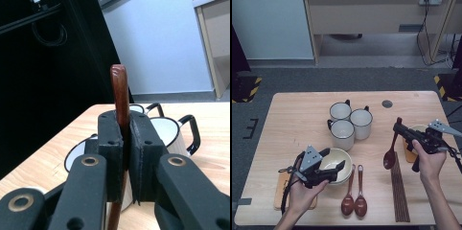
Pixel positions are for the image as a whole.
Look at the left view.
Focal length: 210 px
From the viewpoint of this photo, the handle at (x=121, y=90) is 95 millimeters away.
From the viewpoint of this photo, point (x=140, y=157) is 79 millimeters away.
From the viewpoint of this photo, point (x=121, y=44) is 1788 millimeters away.
